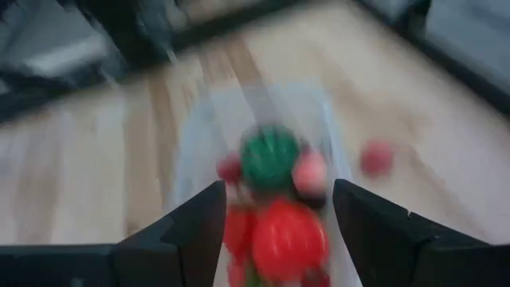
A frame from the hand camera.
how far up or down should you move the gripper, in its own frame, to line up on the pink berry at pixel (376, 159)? down 0.043 m
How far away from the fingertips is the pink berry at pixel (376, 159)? 0.168 m
